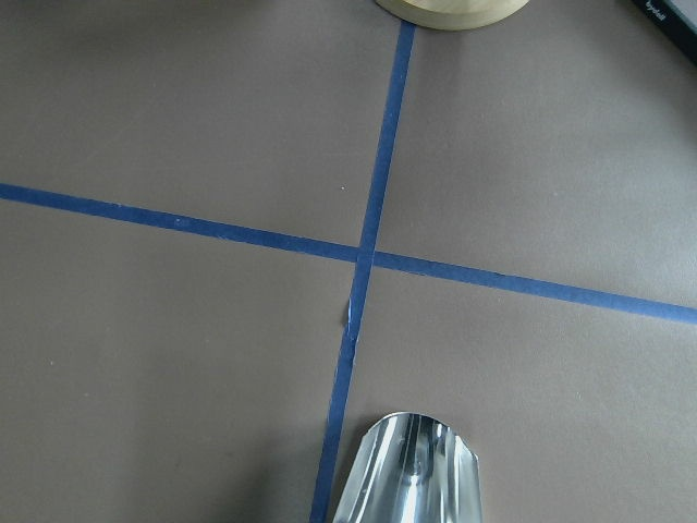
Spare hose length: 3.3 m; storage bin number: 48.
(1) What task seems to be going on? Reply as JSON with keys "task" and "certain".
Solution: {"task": "unclear; possibly handling objects on a marked surface", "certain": false}
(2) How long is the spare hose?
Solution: The spare hose is 3.3 m long.
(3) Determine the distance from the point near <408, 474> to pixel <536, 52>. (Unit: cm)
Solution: 28.1 cm
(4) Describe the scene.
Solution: A grey-brown flat surface is divided by two thin blue lines that cross near the middle. A shiny, curved metal object rises from the bottom edge, and part of a pale round object shows at the top. The corner of a dark object with small light lettering is at the top right.
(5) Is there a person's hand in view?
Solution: No, no hand can be seen in the photo.
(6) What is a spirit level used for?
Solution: A spirit level is used to check whether a surface is truly horizontal or vertical.
